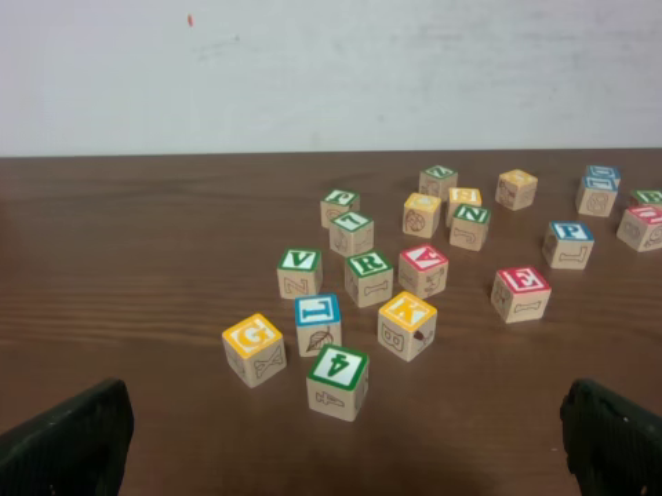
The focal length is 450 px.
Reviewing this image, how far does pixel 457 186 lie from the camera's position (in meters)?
0.520

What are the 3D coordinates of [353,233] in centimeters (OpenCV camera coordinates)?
(2.0, -1.3, 39.1)

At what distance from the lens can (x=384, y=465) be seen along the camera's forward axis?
24.8 cm

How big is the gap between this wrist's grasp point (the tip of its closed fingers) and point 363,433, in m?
0.187

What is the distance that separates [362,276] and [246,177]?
278 mm

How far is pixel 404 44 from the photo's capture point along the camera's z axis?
1.766ft

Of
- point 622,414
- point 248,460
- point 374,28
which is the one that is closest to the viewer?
point 622,414

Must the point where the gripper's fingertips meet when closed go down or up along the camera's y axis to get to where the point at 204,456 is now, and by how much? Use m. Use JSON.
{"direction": "down", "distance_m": 0.086}

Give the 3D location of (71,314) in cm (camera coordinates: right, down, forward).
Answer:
(-20.8, 5.4, 36.1)

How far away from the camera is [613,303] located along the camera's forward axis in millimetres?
347

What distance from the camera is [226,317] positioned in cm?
35.2

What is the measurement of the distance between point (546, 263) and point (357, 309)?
0.586 feet

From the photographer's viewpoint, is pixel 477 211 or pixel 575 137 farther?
pixel 575 137

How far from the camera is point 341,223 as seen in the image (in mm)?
402

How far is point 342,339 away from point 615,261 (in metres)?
0.260

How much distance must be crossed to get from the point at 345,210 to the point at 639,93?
1.410 feet

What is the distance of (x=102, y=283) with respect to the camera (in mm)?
394

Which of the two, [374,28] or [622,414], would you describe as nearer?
[622,414]

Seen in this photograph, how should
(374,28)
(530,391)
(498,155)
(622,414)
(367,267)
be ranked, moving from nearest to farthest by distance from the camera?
(622,414) < (530,391) < (367,267) < (374,28) < (498,155)

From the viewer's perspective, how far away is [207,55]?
1.827 ft

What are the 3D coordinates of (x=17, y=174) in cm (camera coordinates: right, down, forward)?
(-41.1, -9.7, 59.3)

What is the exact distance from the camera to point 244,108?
1.941ft

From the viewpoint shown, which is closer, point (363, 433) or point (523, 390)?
point (363, 433)

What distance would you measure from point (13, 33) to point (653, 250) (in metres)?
0.752

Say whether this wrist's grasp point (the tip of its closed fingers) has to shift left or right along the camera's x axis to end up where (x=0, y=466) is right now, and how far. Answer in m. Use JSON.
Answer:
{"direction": "left", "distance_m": 0.048}

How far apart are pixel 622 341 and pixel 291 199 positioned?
342mm

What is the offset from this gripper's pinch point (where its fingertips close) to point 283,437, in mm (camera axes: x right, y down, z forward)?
(-30, 79, 170)
